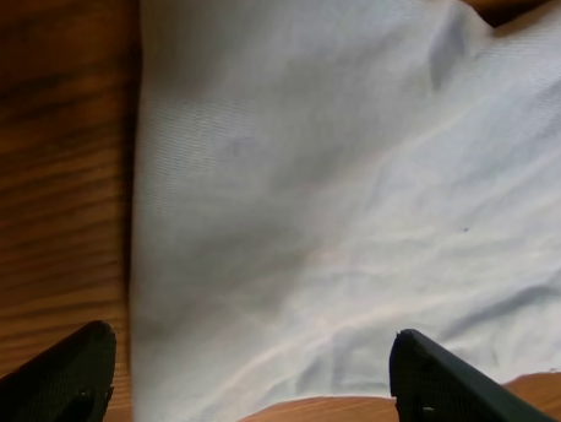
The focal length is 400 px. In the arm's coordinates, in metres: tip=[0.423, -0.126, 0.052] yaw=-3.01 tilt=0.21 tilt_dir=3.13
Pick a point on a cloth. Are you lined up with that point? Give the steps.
Cloth: pixel (353, 201)
Spot straight below the gripper: (222, 229)
Offset right in the image ≈ 0.044 m
Offset up in the image ≈ 0.011 m
Image right, in the arm's axes = (cos(yaw), sin(yaw)) = (cos(-3.01), sin(-3.01)) = (-0.991, -0.131)
Image up, in the arm's axes = (-sin(yaw), cos(yaw)) = (0.131, -0.991)
Move = offset right × image right + offset up × image up = 0.044 × (-0.991, -0.131) + 0.011 × (0.131, -0.991) = (-0.042, -0.017) m
Goal = tip + move = (0.423, -0.126) + (-0.042, -0.017) = (0.381, -0.143) m
Distance to move = √((-0.042)² + (-0.017)²) = 0.045 m
Lined up (within 0.02 m)? 0.045 ≥ 0.02, so no
